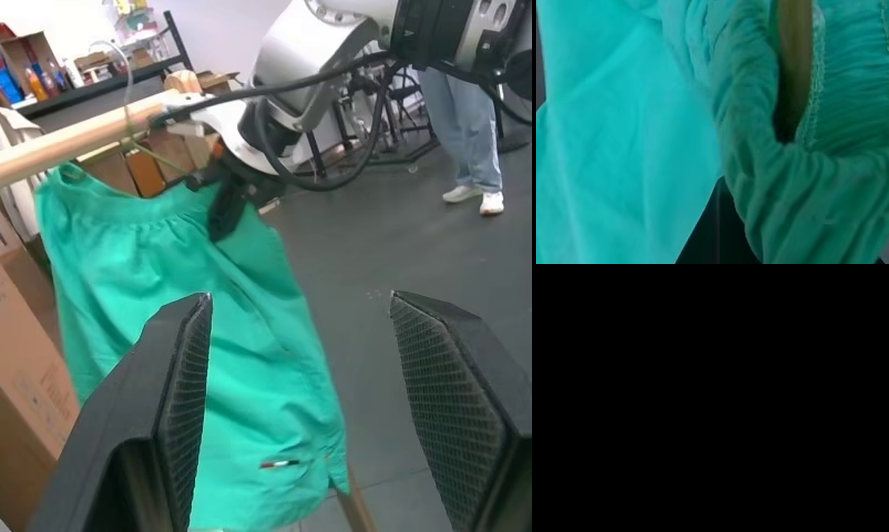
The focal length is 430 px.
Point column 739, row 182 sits 2.5 inches from the camera.
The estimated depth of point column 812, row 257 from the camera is 2.4 inches.
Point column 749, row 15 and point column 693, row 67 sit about 1.5 inches from each other.
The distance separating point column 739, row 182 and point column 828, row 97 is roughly 0.8 inches.
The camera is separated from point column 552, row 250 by 7.0 inches.
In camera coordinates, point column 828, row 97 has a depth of 2.7 inches.
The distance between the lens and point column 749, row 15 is 2.8 inches.
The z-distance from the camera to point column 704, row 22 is 4.0 inches.
